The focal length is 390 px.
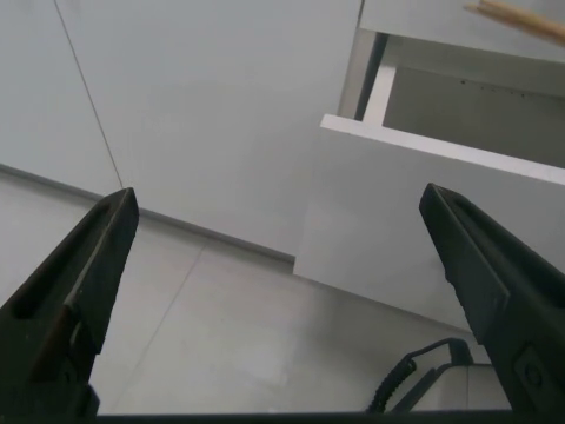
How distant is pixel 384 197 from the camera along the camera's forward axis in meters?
0.33

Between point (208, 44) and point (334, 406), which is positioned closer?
point (208, 44)

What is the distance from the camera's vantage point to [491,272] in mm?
95

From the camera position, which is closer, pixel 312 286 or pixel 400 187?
pixel 400 187

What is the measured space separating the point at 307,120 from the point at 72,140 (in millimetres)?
450

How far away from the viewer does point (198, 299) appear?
748mm

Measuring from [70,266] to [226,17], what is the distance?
0.42m

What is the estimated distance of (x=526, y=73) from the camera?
24.27 inches

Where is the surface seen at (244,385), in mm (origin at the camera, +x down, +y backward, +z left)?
(303, -657, 68)

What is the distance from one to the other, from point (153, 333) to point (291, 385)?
271mm

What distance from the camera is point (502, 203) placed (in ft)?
0.99

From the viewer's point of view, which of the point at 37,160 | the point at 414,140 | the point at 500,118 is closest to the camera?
the point at 414,140

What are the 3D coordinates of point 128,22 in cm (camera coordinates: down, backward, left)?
(-24.1, -47.0, 19.6)

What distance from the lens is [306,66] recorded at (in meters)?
0.45

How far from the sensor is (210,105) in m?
0.53

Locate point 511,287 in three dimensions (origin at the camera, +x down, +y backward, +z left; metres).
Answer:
(0.017, -0.090, -0.052)

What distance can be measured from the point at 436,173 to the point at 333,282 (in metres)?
0.19

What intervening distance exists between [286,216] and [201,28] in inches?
12.48

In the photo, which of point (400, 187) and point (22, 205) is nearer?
point (400, 187)

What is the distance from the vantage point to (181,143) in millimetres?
597

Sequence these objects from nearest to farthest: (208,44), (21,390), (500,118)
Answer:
(21,390)
(208,44)
(500,118)

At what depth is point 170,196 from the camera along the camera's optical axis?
2.307 ft

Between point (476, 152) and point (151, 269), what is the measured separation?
2.197ft
